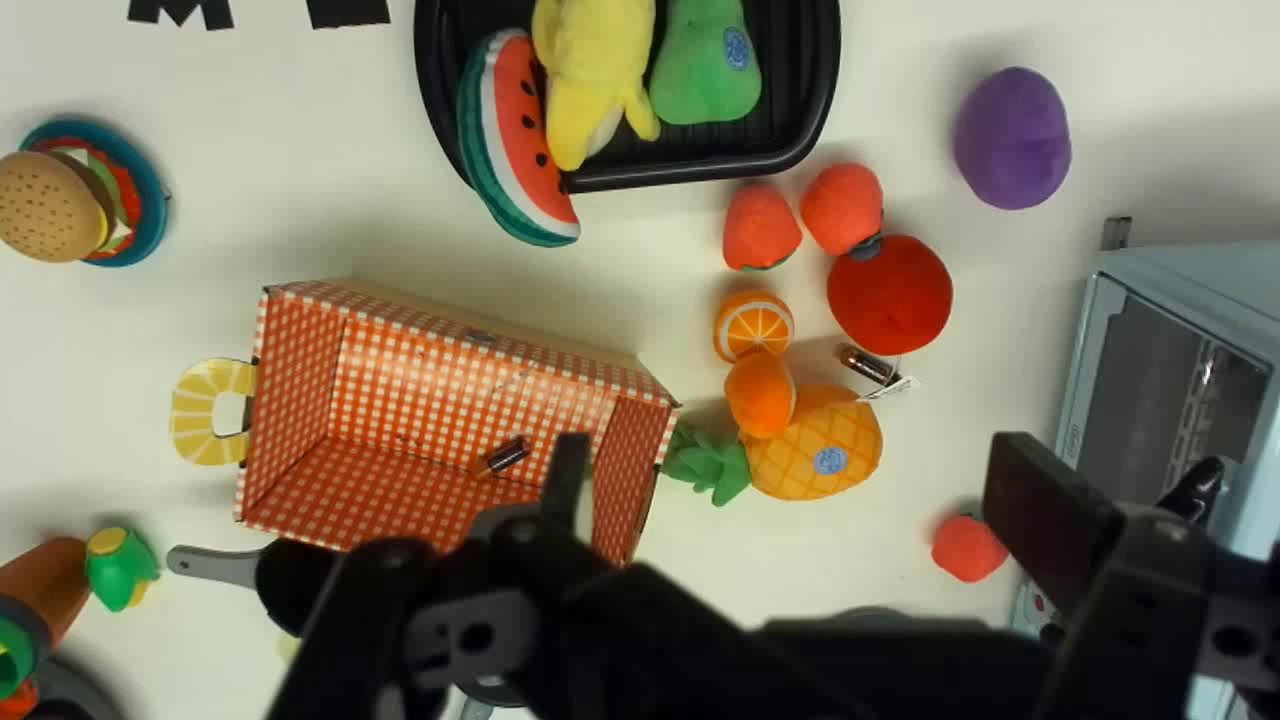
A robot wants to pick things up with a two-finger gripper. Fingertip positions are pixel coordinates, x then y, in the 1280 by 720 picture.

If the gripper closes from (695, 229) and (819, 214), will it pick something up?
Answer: No

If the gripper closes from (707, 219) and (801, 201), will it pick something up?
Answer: Yes

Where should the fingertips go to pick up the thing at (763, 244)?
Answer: [[705, 256], [800, 195]]

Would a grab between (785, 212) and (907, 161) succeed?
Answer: No

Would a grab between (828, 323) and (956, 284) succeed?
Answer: Yes

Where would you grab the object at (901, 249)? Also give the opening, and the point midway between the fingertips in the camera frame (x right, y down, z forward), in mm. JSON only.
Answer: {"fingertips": [[827, 312], [949, 261]], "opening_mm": 85, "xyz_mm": [165, -51, 494]}

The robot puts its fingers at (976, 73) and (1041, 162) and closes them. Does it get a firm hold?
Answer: No

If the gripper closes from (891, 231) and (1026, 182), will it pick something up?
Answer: No

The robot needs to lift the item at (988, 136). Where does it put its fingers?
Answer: [[971, 206], [1057, 72]]

